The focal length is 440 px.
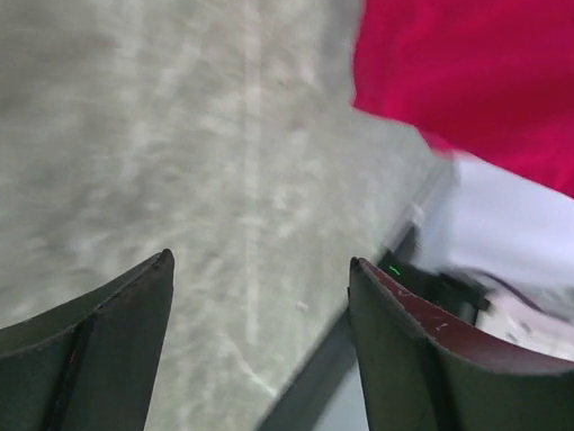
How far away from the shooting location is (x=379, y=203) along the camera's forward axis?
56.8 centimetres

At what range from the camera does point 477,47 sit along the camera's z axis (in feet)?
1.001

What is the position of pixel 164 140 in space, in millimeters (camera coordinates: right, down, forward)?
(-76, -47, 273)

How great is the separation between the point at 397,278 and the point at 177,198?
393mm

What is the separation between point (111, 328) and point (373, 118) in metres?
0.444

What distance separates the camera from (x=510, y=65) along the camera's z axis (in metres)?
0.293

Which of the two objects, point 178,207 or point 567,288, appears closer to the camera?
point 178,207

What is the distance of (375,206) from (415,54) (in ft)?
0.820

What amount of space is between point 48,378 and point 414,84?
1.052 feet

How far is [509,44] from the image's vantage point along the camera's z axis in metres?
0.293

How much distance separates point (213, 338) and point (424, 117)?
0.786ft

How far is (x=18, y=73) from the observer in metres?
0.197

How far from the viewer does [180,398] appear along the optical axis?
1.124 feet

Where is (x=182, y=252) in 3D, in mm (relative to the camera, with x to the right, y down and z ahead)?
(-73, 26, 308)

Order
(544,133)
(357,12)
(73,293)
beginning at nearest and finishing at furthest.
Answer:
(73,293), (544,133), (357,12)

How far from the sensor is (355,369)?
2.074 feet

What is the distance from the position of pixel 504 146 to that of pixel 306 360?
0.322 m

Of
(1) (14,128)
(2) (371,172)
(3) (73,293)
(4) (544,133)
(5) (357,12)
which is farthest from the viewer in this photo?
(2) (371,172)

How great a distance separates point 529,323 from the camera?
491 mm

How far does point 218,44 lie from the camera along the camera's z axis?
29.0 centimetres

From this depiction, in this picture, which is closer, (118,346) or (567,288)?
(118,346)

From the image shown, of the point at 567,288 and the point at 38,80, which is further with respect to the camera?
the point at 567,288

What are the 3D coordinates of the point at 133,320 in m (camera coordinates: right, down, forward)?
(-0.039, 0.026, 0.110)
